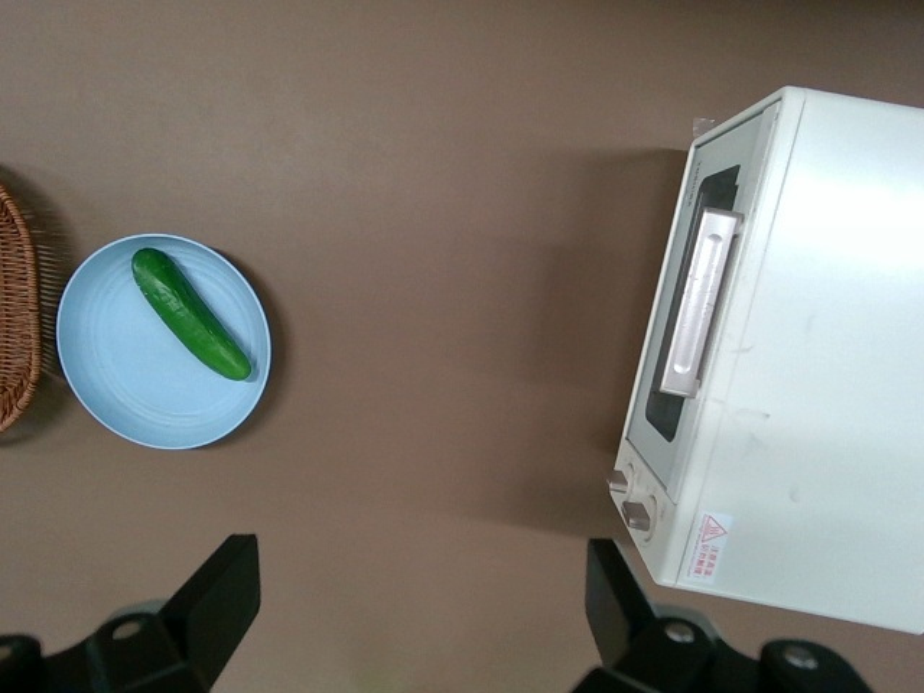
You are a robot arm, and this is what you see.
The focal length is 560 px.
- Is the list [the handle, the cucumber] already sorted by image x from smallest to largest, with x growing rightward?
- No
- Is the x-value of the cucumber larger than that of the handle in the image?
- No
